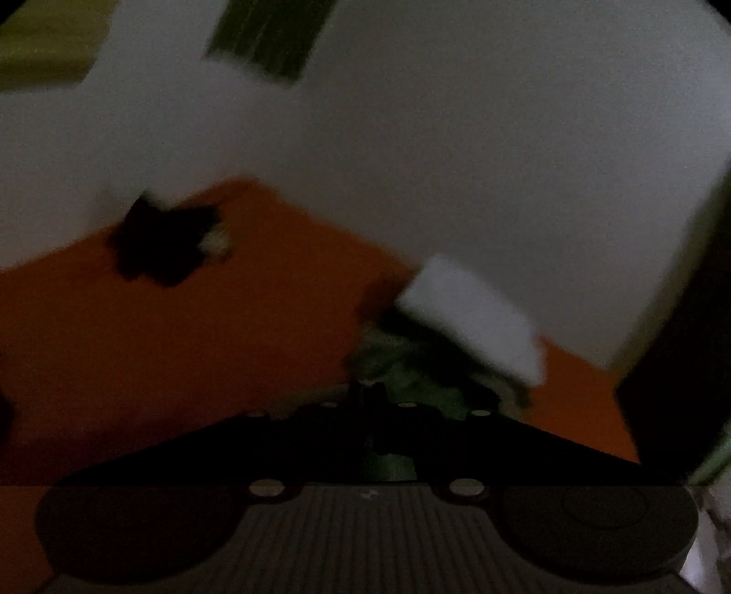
Estimate the distance from the camera to the orange cover near x=183, y=357.
a: 11.3 inches
b: 4.3 inches
c: 6.9 inches
d: 18.4 inches
Answer: d
For my depth test, please say which of the small black garment near x=160, y=242 and the spot at x=339, y=87 is the farther object.
a: the small black garment near x=160, y=242
b: the spot at x=339, y=87
Answer: b
Need depth of the spot at x=517, y=229 from the camera.
a: 43.8 inches
b: 29.4 inches
c: 65.3 inches
Answer: a
Is it the case that the spot at x=492, y=153 is closer to the camera than the spot at x=421, y=381?
a: Yes
b: No
Answer: b
How far away from the viewer does the spot at x=629, y=319 sit?
a: 29.7 inches
b: 46.0 inches
c: 71.3 inches
d: 110.5 inches
Answer: b
Looking at this photo, what's the depth of the spot at x=293, y=123?
a: 76.7 inches
b: 237.7 inches
c: 135.0 inches
d: 43.6 inches
Answer: d
what is distance of the spot at x=551, y=310 to the camera
a: 87.4 inches
b: 47.7 inches
Answer: b
How much is the distance from the orange cover near x=183, y=357 to the small black garment near x=160, y=242?
a: 15.1 inches
b: 9.2 inches
c: 24.7 inches
d: 40.4 inches
Answer: b
